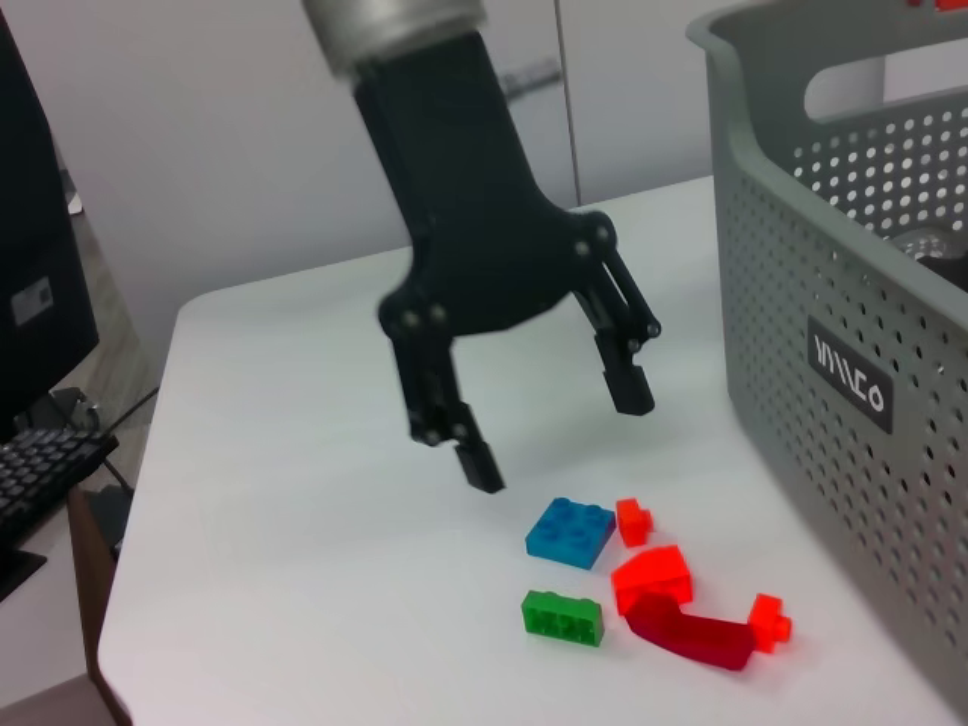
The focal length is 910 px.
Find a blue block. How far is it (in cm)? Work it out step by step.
Position in the image: (569, 536)
Edge pixels: (536, 523), (605, 541)
Size in the image = √((605 − 536)² + (541 − 523)²) = 71 px
Physical size ≈ 3.3 cm
Depth = focal length × physical size / size in the image = 910 × 3.3 / 71 = 42.3 cm
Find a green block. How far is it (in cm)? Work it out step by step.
Position in the image: (566, 619)
Edge pixels: (522, 609), (602, 625)
Size in the image = √((602 − 522)² + (625 − 609)²) = 82 px
Physical size ≈ 3.3 cm
Depth = focal length × physical size / size in the image = 910 × 3.3 / 82 = 36.6 cm
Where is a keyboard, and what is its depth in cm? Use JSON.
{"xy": [41, 462], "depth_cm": 90.1}
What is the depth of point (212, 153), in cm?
72.7
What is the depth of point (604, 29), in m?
0.723
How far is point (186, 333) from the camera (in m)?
0.683
